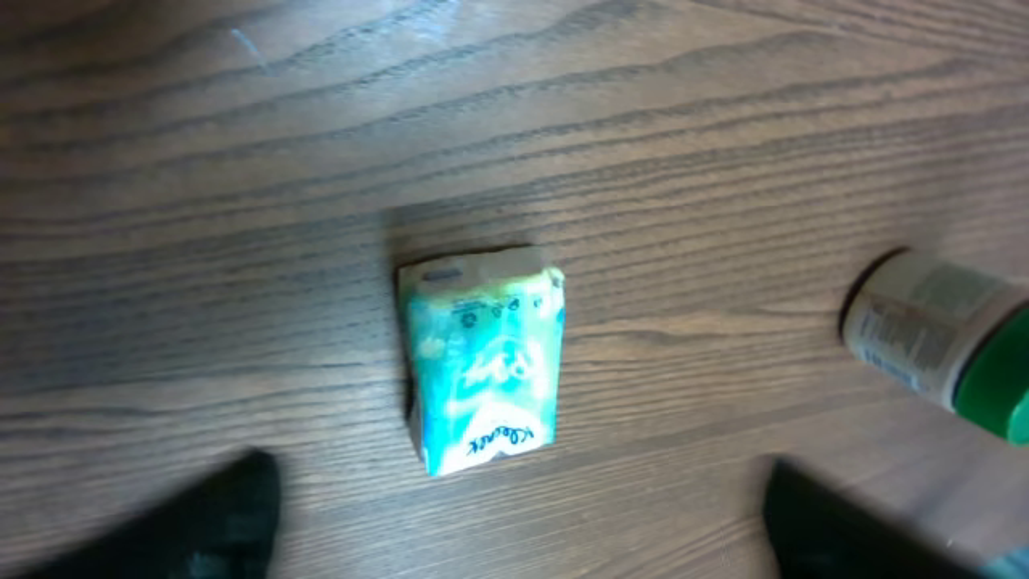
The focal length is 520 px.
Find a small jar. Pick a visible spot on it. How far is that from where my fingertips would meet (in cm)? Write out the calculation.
Where the fingertips would meet: pixel (510, 475), depth ≈ 9.5 cm
Small jar: pixel (934, 319), depth ≈ 24.7 cm
Ahead = object depth − fingertip depth = 24.7 − 9.5 = 15.2 cm
Right of the fingertips ≈ 20.1 cm
Down from the fingertips ≈ -2.0 cm
Straight-line distance = √(ahead² + right² + down²) = √(15.2² + 20.1² + (-2.0)²) = 25.3 cm
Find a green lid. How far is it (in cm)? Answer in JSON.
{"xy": [991, 401], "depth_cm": 22.9}
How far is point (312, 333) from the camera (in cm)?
17.2
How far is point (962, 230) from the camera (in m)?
0.297
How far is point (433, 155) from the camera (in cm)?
16.2
